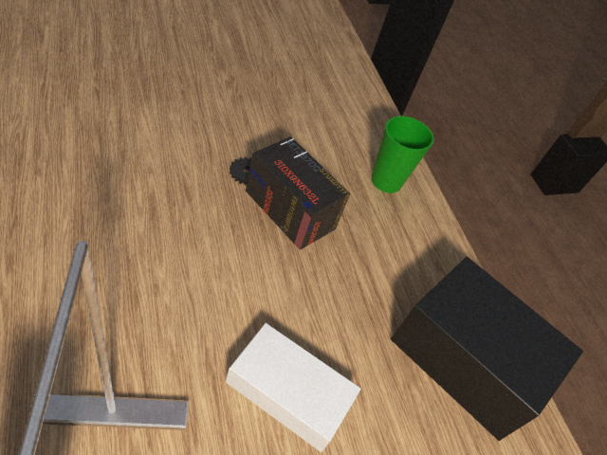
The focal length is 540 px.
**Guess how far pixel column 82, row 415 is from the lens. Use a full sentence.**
The camera is separated from pixel column 82, row 415 by 55.8 centimetres.

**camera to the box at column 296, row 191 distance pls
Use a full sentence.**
As far as I can tell, the box at column 296, row 191 is 72.3 centimetres from the camera.

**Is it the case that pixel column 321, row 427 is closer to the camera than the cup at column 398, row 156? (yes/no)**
Yes.

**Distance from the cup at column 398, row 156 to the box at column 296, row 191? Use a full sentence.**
The distance of the box at column 296, row 191 from the cup at column 398, row 156 is about 18.1 centimetres.

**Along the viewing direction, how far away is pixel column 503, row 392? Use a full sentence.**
Pixel column 503, row 392 has a depth from the camera of 60.8 centimetres.

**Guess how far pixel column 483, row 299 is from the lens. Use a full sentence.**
The image puts pixel column 483, row 299 at a depth of 66.8 centimetres.

